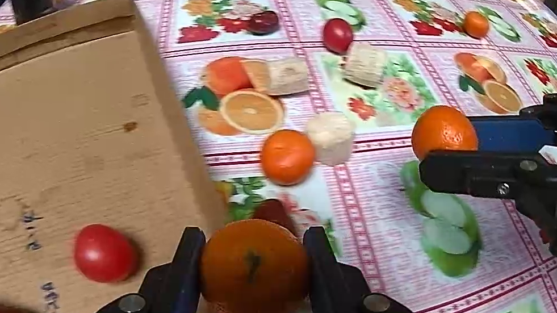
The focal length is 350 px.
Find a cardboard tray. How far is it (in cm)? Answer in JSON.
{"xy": [44, 138], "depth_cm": 22.6}
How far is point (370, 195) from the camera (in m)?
0.21
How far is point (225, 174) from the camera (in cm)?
21.9
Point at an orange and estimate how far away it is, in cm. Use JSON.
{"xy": [255, 273], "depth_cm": 9.4}
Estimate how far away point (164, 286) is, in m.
0.09
